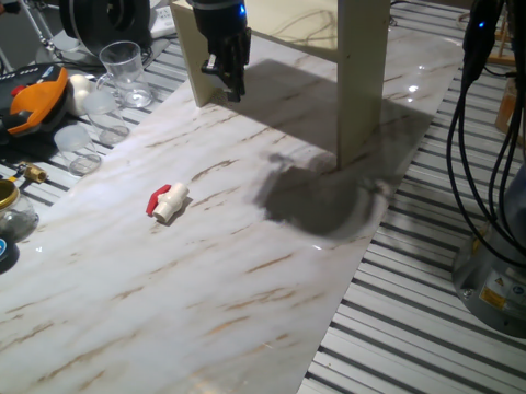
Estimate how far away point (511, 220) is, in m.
0.684
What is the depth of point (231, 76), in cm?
78.9
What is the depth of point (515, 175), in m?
0.698
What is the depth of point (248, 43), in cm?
81.9
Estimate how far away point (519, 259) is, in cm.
68.4
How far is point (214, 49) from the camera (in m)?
0.744
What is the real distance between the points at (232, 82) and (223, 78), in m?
0.036
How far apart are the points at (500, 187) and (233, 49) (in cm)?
44.1
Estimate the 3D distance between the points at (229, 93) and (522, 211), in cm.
47.3
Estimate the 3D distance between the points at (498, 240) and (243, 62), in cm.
47.6
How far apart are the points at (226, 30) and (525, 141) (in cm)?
43.2
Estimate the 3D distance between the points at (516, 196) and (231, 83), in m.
0.454
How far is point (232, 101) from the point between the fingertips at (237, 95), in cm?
2.8
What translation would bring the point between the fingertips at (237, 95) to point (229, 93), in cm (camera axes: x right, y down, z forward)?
-0.8, 0.3, -3.5
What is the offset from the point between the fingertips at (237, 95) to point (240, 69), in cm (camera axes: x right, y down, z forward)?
0.8, -3.8, -2.4
